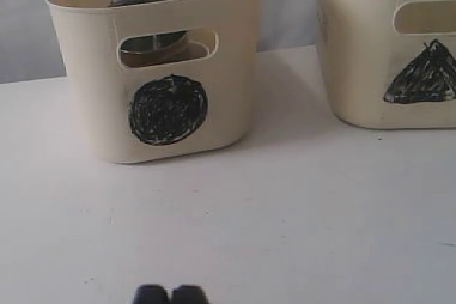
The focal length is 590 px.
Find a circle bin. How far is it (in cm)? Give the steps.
Position in the image: (178, 104)
Edges: (63, 60), (256, 33)
Apparent size = sqrt((256 - 63)^2 + (60 - 33)^2) = 195 px
Physical size ≈ 15.9 cm
Distance = focal length * physical size / apparent size = 590 * 15.9 / 195 = 48.1 cm
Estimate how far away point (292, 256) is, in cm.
40.2
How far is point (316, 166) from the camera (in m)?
0.50
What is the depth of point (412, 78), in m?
0.49
